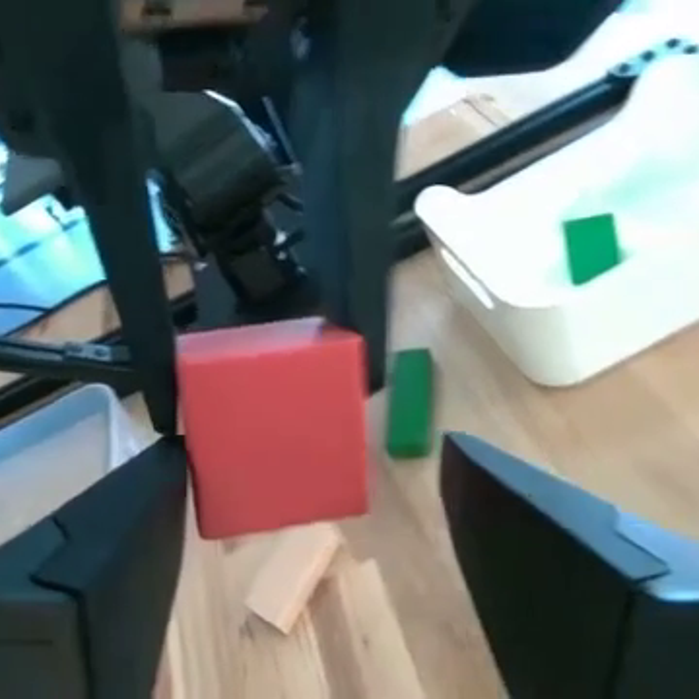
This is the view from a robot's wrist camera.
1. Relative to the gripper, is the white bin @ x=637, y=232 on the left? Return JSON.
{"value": false}
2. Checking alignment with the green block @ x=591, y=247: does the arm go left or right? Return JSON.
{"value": "right"}
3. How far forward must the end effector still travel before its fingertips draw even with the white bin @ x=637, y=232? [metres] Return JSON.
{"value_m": 0.322}
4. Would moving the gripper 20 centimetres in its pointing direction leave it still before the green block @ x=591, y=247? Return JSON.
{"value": true}
